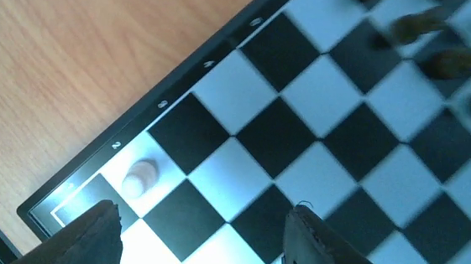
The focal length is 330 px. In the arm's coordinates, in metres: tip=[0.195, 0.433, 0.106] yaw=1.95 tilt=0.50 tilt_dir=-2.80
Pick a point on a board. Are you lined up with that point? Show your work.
Board: at (211, 61)
Going straight down, the gripper lands at: (204, 179)
Gap right in the picture ≈ 0.003 m
Gap up in the picture ≈ 0.060 m
Picture right, in the arm's axes = (cos(yaw), sin(yaw)) = (cos(1.95), sin(1.95)) = (-0.370, 0.929)
Picture up, in the arm's axes = (-sin(yaw), cos(yaw)) = (-0.929, -0.370)
Move = gap right · picture right + gap up · picture up = 0.003 · (-0.370, 0.929) + 0.060 · (-0.929, -0.370) = (-0.057, -0.019) m
Target = tip + move = (0.195, 0.433) + (-0.057, -0.019) = (0.138, 0.414) m
Distance to move = √((-0.057)² + (-0.019)²) = 0.060 m
Lined up (within 0.02 m)? 0.060 ≥ 0.02, so no
